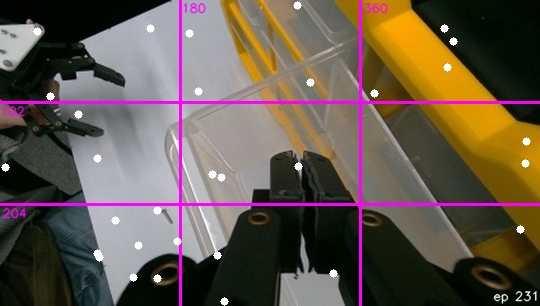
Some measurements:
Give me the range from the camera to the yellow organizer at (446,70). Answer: 9.1 cm from the camera.
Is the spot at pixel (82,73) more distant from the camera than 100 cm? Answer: nope
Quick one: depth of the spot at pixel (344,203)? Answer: 7.5 cm, roughly.
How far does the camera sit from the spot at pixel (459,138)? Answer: Close to 8.8 cm.
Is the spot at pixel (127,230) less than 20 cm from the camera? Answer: nope
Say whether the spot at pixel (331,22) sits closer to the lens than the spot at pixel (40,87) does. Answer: yep
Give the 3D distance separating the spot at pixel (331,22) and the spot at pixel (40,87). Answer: Around 37.9 cm, point to point.
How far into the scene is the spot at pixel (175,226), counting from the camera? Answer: Maybe 39.3 cm.
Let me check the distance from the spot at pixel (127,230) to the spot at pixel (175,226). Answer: 7.1 cm
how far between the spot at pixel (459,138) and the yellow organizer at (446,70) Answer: About 2.3 cm.
